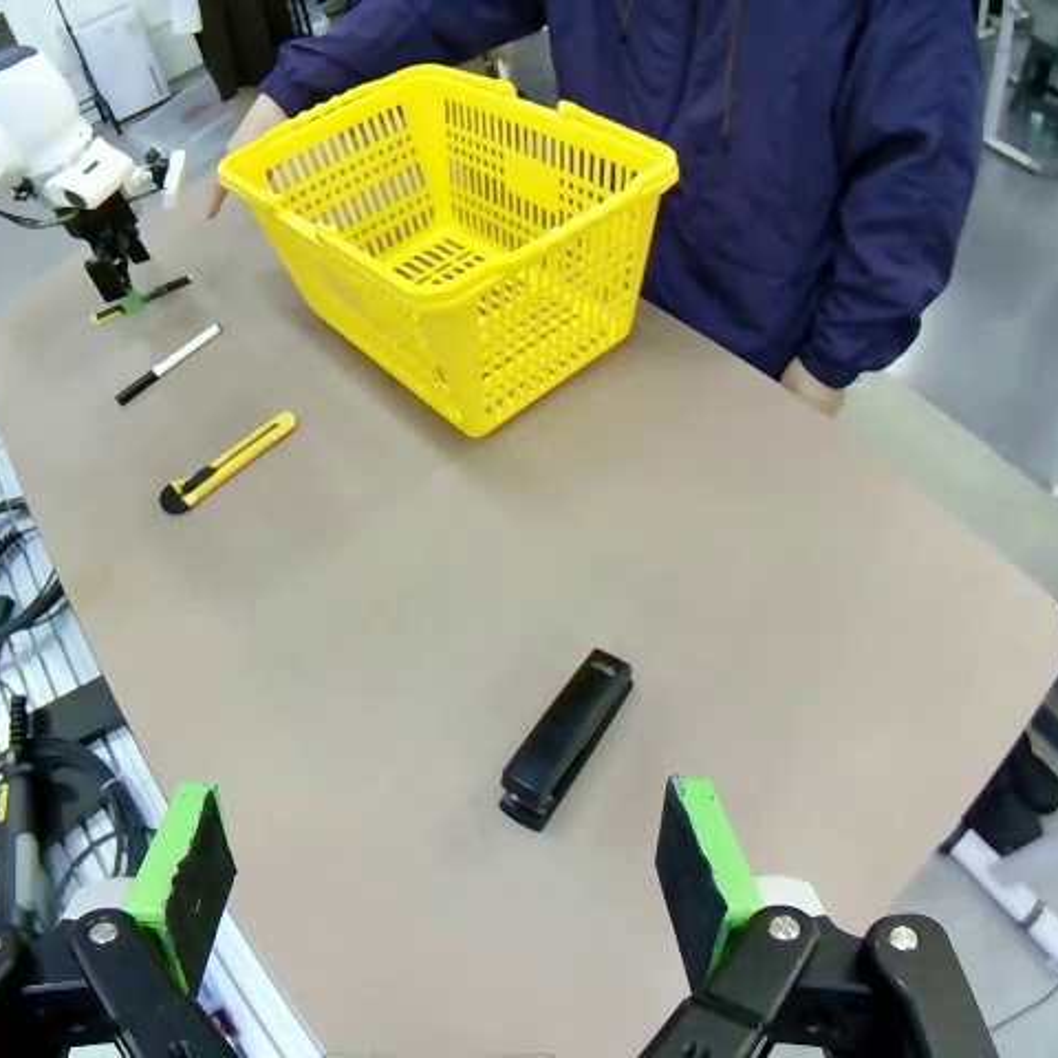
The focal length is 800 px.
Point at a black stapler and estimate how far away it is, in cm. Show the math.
Position in the image: (552, 754)
Opposite edges: (511, 818), (613, 658)
Apparent size = √((613 − 511)² + (818 − 658)²) = 190 px
Actual size ≈ 12.0 cm
Distance from the camera = focal length × actual size / apparent size = 800 × 12.0 / 190 = 50.5 cm
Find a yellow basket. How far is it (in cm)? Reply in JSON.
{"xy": [463, 225], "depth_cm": 82.3}
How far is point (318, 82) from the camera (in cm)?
79.8
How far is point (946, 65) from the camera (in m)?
0.448
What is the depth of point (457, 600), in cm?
58.4
